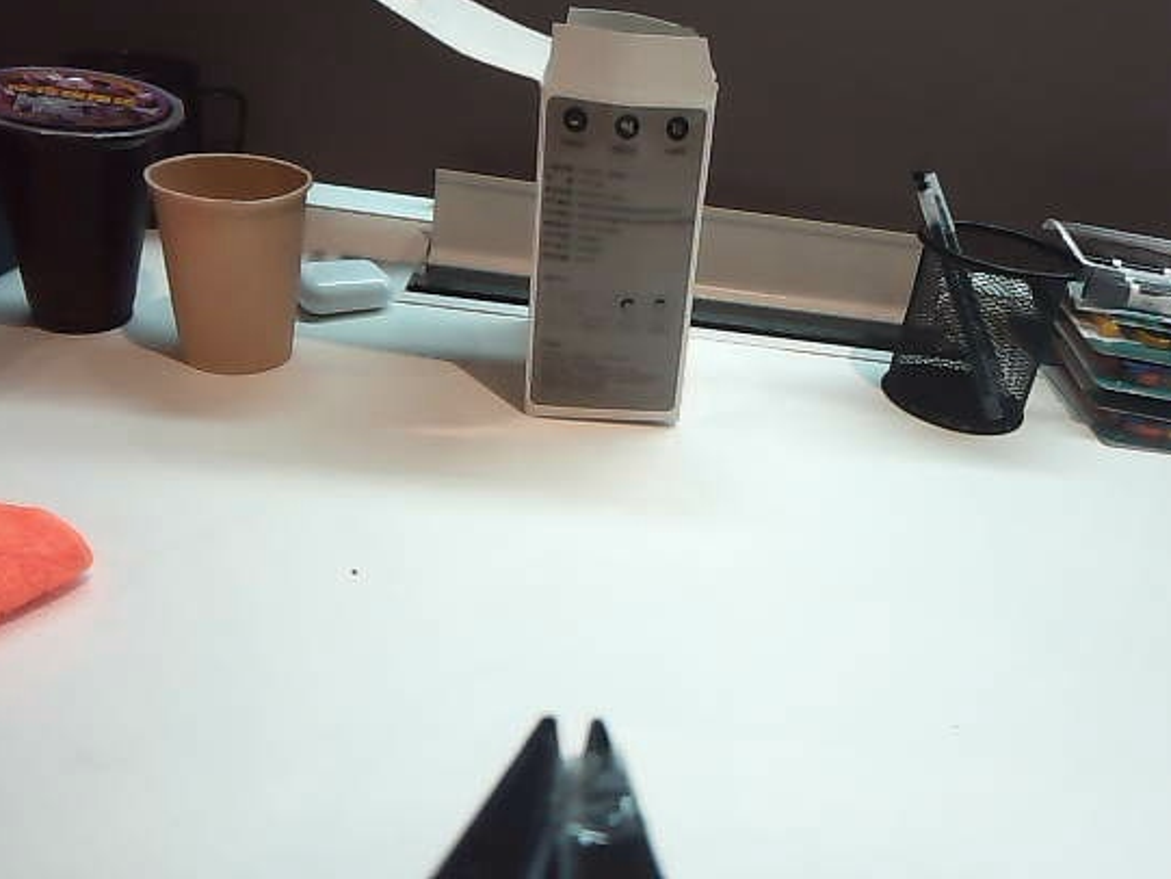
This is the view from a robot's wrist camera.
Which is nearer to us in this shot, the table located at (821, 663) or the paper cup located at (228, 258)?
the table

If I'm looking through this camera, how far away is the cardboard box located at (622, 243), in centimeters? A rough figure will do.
about 46 centimeters

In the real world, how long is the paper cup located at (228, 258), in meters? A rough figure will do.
about 0.11 meters

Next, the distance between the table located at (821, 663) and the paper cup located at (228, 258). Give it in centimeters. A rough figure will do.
about 32 centimeters

